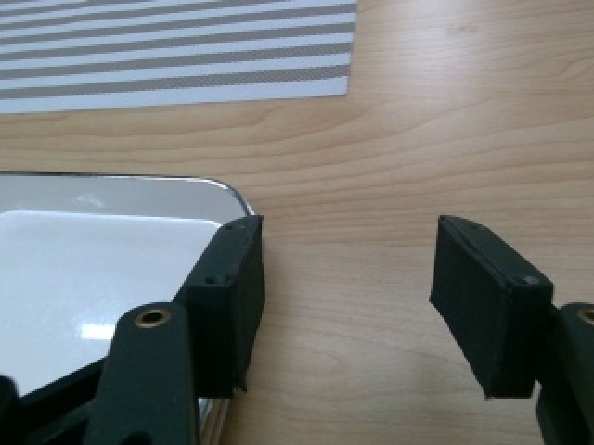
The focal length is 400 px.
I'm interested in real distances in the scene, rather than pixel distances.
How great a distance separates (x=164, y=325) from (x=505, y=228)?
5.33 inches

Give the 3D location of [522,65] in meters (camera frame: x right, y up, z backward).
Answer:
(0.117, 0.082, -0.203)

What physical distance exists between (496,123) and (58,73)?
28.1 cm

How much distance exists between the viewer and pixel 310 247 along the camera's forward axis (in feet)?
0.545

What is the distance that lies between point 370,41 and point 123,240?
0.580 ft

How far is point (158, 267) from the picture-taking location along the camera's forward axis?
0.553 ft

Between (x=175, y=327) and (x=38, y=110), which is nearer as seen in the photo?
(x=175, y=327)

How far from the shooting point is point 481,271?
7.6 centimetres

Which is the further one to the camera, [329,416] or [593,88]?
[593,88]

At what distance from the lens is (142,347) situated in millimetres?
63

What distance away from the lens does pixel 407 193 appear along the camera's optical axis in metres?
0.172

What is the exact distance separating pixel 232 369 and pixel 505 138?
0.531 ft

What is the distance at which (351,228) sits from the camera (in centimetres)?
16.7

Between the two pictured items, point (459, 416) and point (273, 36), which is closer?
point (459, 416)

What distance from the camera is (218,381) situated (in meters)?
0.077

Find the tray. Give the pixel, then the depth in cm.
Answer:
(64, 269), 17.7 cm

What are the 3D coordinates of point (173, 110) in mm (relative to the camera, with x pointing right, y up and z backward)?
(-70, 64, -234)

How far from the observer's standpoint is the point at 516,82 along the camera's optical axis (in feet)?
0.647
